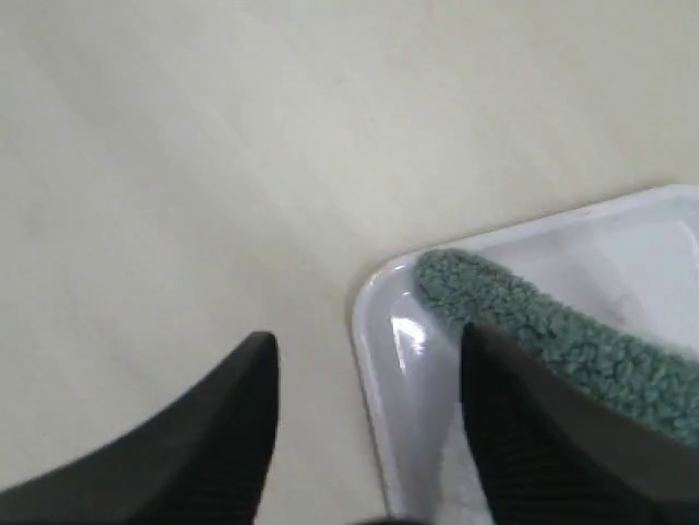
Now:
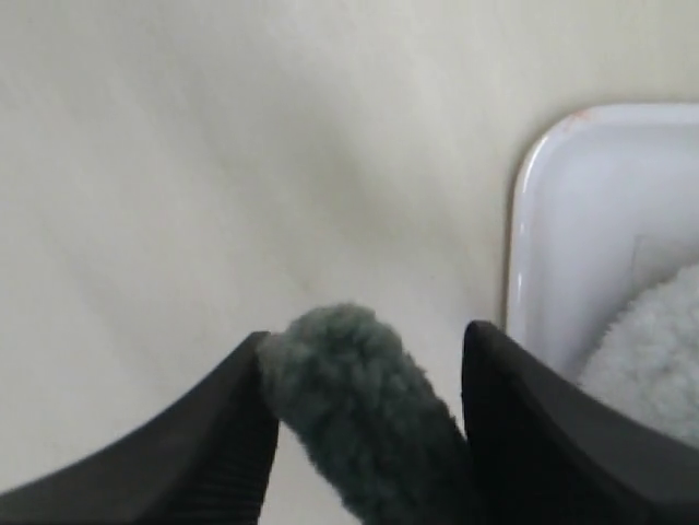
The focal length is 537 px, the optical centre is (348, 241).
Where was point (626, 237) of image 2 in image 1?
[452, 342]
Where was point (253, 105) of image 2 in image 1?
[145, 324]
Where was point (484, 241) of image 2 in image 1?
[348, 374]
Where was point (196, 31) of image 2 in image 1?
[92, 285]
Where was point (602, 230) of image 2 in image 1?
[431, 341]
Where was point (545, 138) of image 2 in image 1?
[364, 287]
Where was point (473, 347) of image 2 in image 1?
on the gripper
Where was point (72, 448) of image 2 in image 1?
out of view
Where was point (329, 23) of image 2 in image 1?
[186, 253]
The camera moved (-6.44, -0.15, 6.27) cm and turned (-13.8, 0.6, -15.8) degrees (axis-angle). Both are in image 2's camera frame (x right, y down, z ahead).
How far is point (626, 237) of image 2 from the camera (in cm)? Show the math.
Same point in image 1: (452, 342)
Lens distortion: small
Without the rotation = (452, 342) rotated by (13.8, -0.6, 15.8) degrees = (431, 236)
Shift in x = 431 - 626 = -195 px
Pixels from centre = 431 - 348 = 83 px
Depth = (focal length * move right - pixels from centre * move ahead) / shift = (537 * (-6.44) - 83 * 6.27) / (-195) = (-3458.28 - 520.41) / (-195) = -3978.69 / (-195) = 20.4 cm
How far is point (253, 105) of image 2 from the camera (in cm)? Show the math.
Same point in image 1: (145, 324)
Lens distortion: small
Without the rotation = (145, 324) rotated by (13.8, -0.6, 15.8) degrees = (140, 136)
Shift in x = 140 - 253 = -113 px
Pixels from centre = 140 - 348 = -208 px
Depth = (focal length * move right - pixels from centre * move ahead) / shift = (537 * (-6.44) - (-208) * 6.27) / (-113) = (-3458.28 - (-1304.16)) / (-113) = -2154.12 / (-113) = 19.1 cm
